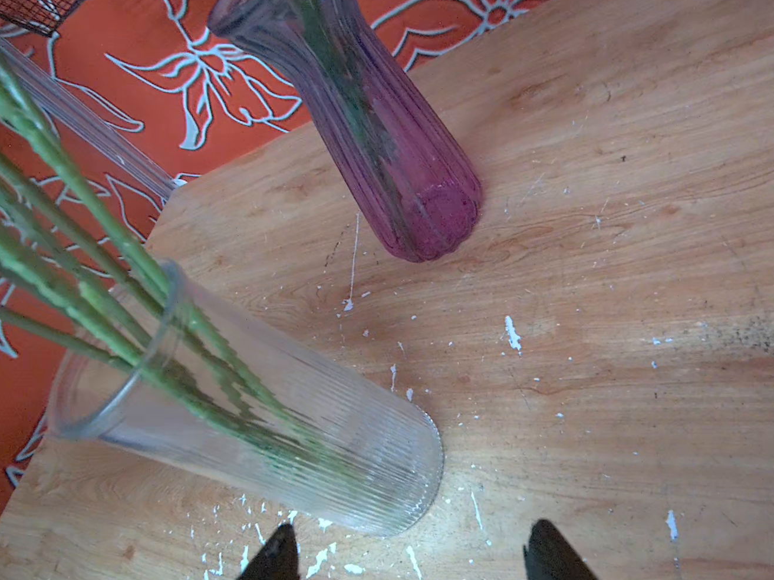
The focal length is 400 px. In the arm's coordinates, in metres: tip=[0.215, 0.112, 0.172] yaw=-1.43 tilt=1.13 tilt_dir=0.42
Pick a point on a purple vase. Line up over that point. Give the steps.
Purple vase: at (395, 144)
Where the gripper would land: (562, 569)
Offset right in the picture ≈ -0.045 m
Offset up in the picture ≈ 0.248 m
Picture right, in the arm's axes = (cos(yaw), sin(yaw)) = (cos(-1.43), sin(-1.43)) = (0.140, -0.990)
Picture up, in the arm's axes = (-sin(yaw), cos(yaw)) = (0.990, 0.140)
Move = offset right × picture right + offset up × picture up = -0.045 × (0.140, -0.990) + 0.248 × (0.990, 0.140) = (0.239, 0.079) m
Target = tip + move = (0.215, 0.112) + (0.239, 0.079) = (0.454, 0.191) m
Distance to move = √(0.239² + 0.079²) = 0.252 m
Lined up before the move (within 0.02 m)? 0.252 ≥ 0.02, so no
